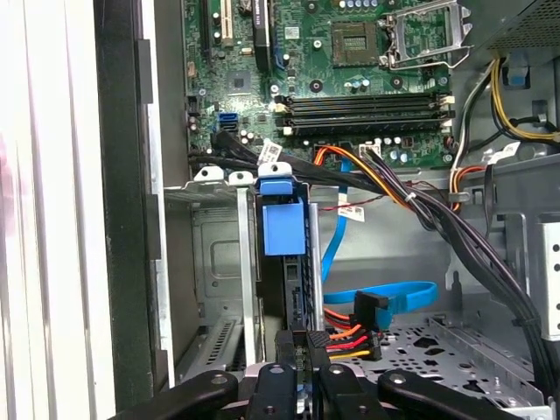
dist the point at (148, 112) to the point at (48, 35), in mm? Roughly is fine.
265 millimeters

need distance the point at (201, 56) to the point at (209, 230)
(Unit: mm) Roughly is fine.
162 millimeters

Give the range difference of the point at (48, 35) relative to the point at (148, 112). (Unit: mm) Roughly is fine.
168 millimeters

Which sits in front relative to the camera, the point at (297, 115) or the point at (136, 251)?
The point at (136, 251)

What's the distance from my viewpoint to the point at (201, 56), in mm? Roughly is fine.
319 millimeters

Tell me the distance between the point at (336, 268) and the point at (297, 115). (Unit: mm) Roughly is fine.
148 millimeters

How far is the point at (209, 230) from where the picture was taken, in mm? Roughly is fine.
333 millimeters

So is the point at (336, 268) further from the camera than 200 millimeters, would you say?
Yes

